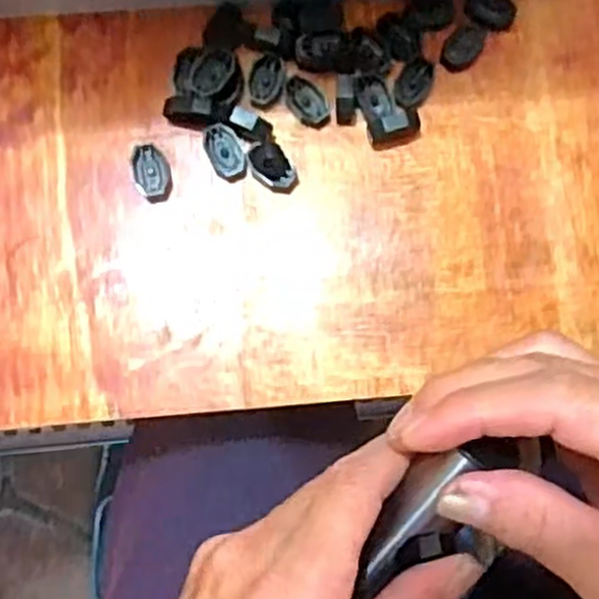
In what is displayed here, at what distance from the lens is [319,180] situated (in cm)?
34.1

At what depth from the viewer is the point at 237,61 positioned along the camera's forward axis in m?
0.342

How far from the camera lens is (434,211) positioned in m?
0.338

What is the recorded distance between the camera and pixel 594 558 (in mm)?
222

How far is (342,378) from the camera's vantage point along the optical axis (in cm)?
33.1

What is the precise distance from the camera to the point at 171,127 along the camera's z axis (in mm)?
343

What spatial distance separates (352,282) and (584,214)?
104 mm

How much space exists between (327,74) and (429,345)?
12.1cm

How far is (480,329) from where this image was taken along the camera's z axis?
332mm

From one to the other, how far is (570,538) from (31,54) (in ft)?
0.933

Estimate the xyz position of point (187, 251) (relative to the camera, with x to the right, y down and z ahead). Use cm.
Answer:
(-4.6, -2.0, 33.8)

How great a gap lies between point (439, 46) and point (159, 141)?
125 mm

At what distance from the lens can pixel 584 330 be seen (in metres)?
0.331

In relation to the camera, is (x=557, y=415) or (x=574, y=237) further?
(x=574, y=237)

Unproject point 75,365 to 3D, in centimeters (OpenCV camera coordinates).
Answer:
(-8.9, 2.7, 33.2)

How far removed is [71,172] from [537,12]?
211mm

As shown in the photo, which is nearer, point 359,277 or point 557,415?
point 557,415

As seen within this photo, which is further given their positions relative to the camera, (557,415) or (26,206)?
(26,206)

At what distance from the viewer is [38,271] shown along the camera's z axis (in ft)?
1.107

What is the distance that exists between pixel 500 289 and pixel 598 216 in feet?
0.178

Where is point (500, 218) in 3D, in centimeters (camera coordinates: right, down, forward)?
(8.5, -3.4, 33.7)
